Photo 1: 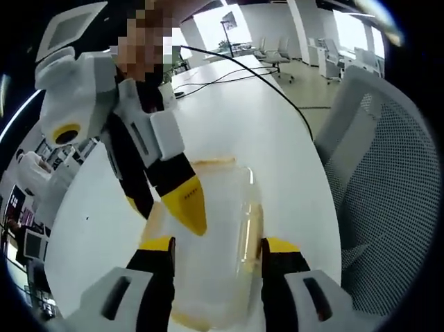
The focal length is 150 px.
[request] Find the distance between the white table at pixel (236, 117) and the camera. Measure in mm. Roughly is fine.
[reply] 365
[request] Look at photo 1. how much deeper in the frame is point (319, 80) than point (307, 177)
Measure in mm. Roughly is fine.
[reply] 1913
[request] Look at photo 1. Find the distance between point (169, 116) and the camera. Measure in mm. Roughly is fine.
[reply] 89
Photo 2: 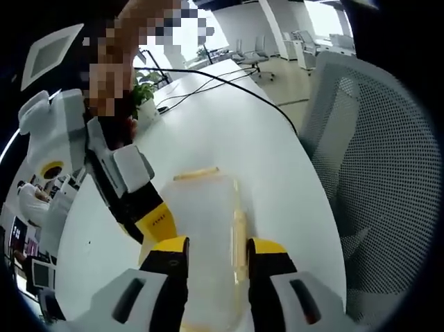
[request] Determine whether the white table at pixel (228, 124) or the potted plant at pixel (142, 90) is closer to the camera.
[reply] white table
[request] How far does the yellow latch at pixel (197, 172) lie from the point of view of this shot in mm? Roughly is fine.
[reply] 285
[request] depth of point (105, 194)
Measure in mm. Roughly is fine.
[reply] 126
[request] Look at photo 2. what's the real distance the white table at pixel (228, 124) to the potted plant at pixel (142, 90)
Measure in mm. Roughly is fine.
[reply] 501
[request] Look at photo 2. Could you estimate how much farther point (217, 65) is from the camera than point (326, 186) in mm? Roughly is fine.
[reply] 995
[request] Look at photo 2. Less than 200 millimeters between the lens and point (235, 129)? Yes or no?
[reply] no
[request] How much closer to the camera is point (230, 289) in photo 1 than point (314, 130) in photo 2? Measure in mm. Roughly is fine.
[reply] 77
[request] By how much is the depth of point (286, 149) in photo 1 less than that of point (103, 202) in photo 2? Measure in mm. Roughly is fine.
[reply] 127
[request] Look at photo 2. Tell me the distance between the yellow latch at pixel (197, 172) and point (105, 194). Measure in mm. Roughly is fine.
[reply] 181
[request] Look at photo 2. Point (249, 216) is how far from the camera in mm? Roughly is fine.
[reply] 196
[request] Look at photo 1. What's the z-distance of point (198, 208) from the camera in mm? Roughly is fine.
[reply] 112
